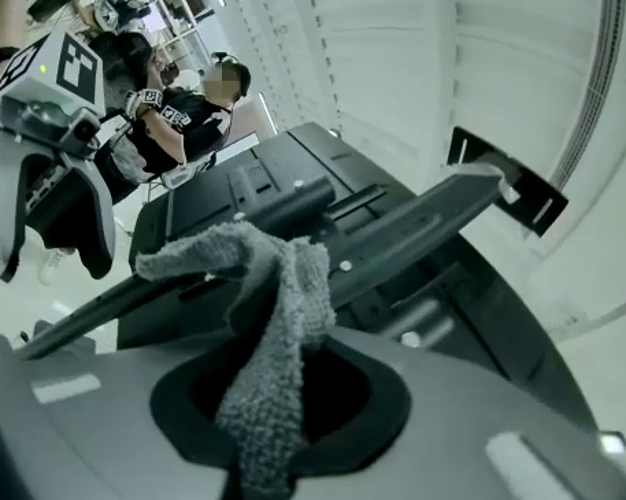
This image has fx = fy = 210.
The camera is separated from the surface at column 158, row 352 by 6.4 cm.
The surface at column 426, row 119 appears at a camera distance of 137.7 cm.
The distance from the camera to the surface at column 219, row 252 is 8.5 cm.
The Euclidean distance from the surface at column 426, row 119 to the surface at column 274, row 45 measures 331.3 cm.
The segment joining the surface at column 219, row 252 and the surface at column 162, row 97 has a length of 122.1 cm.
From where the picture was taken, the surface at column 162, row 97 is about 70.9 cm away.
In this image, the depth of the surface at column 332, row 223 is roughly 27.8 cm.
The Euclidean distance from the surface at column 332, row 223 to the surface at column 166, row 110 measures 108.9 cm.
